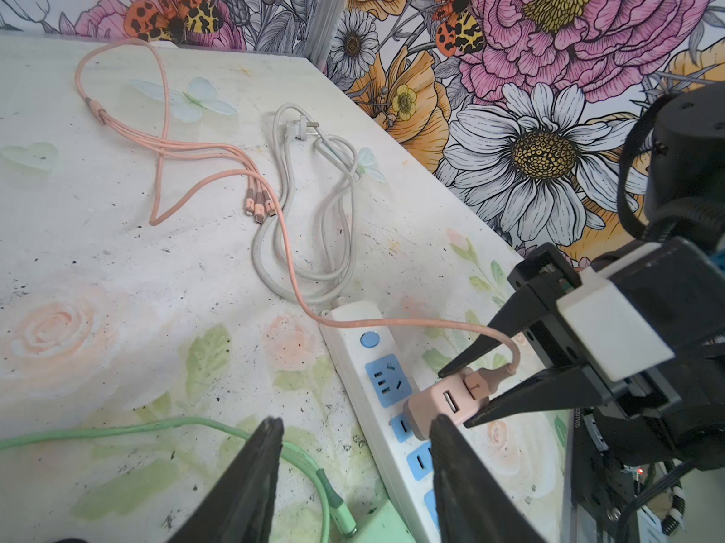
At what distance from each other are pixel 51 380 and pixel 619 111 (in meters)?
0.723

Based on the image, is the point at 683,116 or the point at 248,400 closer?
the point at 683,116

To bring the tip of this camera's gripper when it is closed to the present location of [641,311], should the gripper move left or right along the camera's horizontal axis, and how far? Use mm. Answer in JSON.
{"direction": "right", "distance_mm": 102}

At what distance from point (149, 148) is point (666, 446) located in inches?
23.25

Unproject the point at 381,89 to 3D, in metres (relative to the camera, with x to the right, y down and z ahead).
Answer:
(0.041, -0.376, 0.663)

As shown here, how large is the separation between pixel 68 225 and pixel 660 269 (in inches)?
13.94

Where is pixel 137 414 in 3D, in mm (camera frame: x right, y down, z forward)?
(-139, 82, 189)

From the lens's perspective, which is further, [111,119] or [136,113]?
[136,113]

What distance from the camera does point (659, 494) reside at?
0.960 feet

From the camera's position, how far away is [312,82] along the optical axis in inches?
23.14

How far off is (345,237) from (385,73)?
459mm

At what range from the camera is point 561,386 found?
177 mm

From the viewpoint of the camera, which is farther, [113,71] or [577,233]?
[577,233]

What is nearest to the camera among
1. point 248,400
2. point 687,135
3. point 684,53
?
point 687,135

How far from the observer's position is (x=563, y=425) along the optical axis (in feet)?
1.198

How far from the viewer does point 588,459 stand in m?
0.340

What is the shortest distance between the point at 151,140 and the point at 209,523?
0.359m

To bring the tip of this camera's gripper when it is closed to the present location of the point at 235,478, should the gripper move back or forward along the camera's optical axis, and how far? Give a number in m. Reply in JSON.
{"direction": "back", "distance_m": 0.025}

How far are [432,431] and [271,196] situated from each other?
29.2 cm

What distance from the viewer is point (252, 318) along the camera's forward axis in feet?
0.846

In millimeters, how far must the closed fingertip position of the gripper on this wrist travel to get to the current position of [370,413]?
150

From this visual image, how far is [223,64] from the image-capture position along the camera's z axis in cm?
47.1

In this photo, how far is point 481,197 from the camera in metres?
0.643

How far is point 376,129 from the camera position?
0.594 m

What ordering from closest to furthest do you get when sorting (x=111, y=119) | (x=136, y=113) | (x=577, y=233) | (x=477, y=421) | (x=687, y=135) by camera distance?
(x=687, y=135) → (x=477, y=421) → (x=111, y=119) → (x=136, y=113) → (x=577, y=233)

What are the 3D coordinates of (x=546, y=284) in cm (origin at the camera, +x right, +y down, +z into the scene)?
(11.3, 0.7, 19.0)

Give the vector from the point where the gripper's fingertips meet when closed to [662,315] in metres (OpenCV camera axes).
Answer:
(0.106, -0.034, 0.013)
